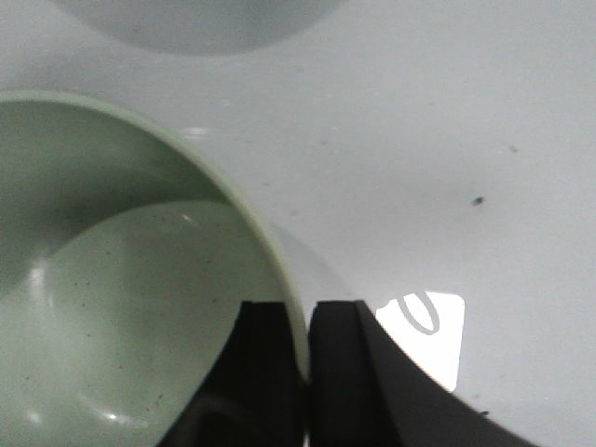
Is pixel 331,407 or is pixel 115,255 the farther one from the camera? pixel 115,255
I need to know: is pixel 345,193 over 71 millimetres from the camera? yep
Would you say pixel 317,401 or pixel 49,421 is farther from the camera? pixel 49,421
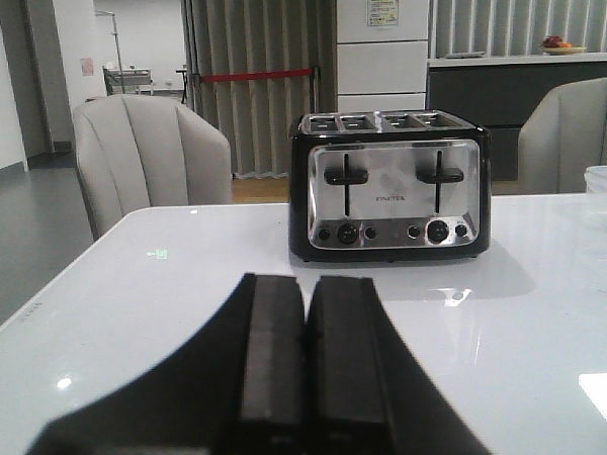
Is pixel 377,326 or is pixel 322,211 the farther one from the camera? pixel 322,211
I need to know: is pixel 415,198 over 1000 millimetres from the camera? nope
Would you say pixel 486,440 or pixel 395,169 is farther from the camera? pixel 395,169
